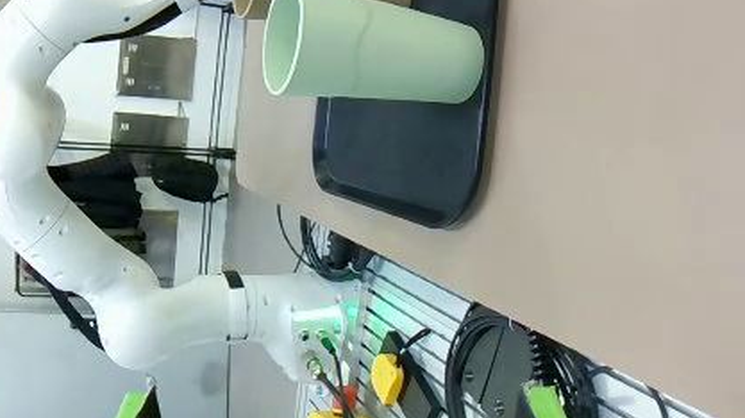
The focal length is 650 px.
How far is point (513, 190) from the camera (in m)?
0.462
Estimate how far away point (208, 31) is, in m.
4.325
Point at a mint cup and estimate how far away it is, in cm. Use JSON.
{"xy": [338, 43], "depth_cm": 43.5}
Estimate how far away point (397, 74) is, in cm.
47.0
